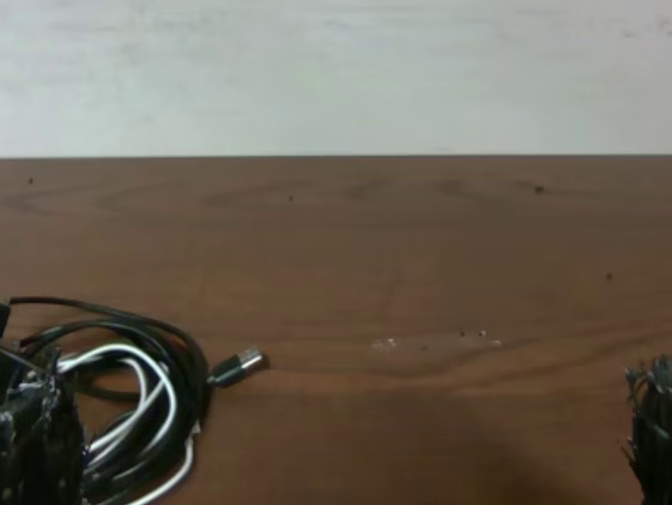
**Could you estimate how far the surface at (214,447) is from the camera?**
Around 11.7 in.

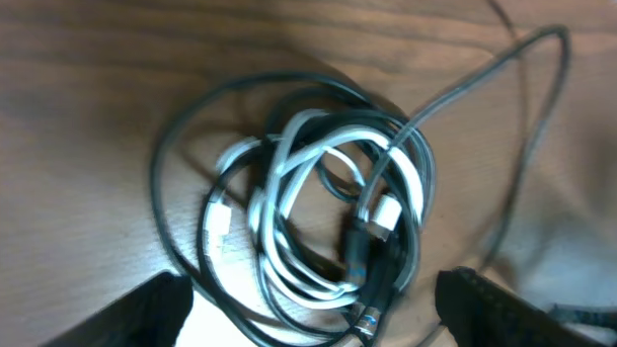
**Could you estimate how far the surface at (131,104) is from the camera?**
Around 5.7 in.

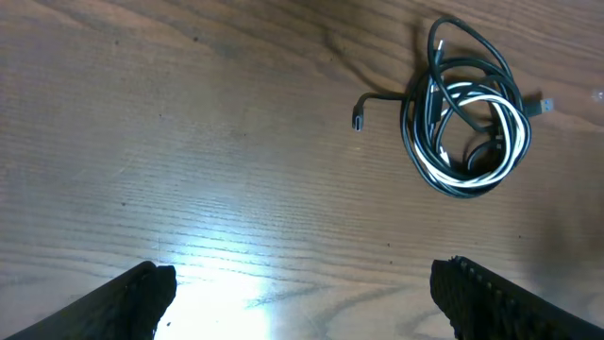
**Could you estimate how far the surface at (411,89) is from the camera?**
Around 10.6 in.

